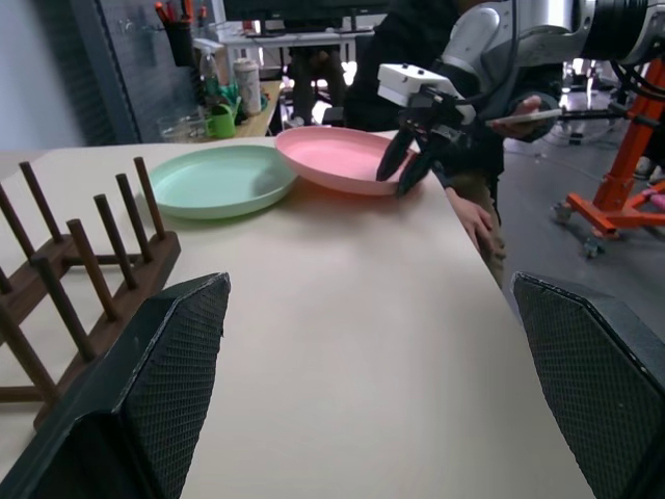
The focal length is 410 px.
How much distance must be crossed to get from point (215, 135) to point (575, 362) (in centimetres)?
122.1

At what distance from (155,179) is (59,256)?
7.10 inches

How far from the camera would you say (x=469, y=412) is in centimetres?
23.1

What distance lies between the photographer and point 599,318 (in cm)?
7.0

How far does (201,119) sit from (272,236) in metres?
0.956

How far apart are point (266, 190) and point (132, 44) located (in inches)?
31.21

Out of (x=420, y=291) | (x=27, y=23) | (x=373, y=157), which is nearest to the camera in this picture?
(x=420, y=291)

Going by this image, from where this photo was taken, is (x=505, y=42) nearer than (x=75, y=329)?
No

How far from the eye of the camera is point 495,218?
1007 millimetres

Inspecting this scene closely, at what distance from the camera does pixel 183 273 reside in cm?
36.0

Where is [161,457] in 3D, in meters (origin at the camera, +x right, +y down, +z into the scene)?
(-0.027, 0.033, 0.065)

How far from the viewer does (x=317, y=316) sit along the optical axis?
30.7 cm

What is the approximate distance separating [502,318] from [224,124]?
105.7 centimetres

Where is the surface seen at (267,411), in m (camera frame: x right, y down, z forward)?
(-0.037, 0.092, 0.237)

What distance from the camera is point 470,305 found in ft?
1.023

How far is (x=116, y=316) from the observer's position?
28.4cm

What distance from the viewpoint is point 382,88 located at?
39.1cm

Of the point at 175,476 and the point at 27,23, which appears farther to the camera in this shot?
the point at 27,23

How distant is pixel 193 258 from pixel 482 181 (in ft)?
2.766

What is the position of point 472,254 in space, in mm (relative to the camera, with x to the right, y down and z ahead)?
(127, 2, 372)

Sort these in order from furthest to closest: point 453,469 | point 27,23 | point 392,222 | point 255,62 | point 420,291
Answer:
point 255,62 > point 27,23 > point 392,222 > point 420,291 > point 453,469

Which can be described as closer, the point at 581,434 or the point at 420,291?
the point at 581,434

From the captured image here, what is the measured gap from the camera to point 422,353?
0.889ft
